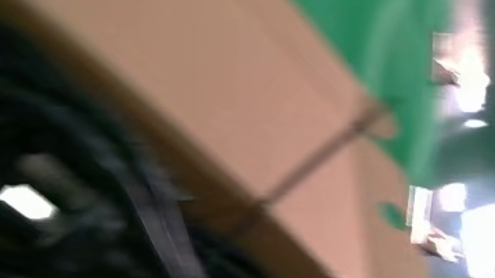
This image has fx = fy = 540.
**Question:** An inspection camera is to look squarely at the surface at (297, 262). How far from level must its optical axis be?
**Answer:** 14 degrees.

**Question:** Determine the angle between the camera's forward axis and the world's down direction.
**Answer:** 48 degrees.

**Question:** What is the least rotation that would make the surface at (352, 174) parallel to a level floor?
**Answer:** 21 degrees.

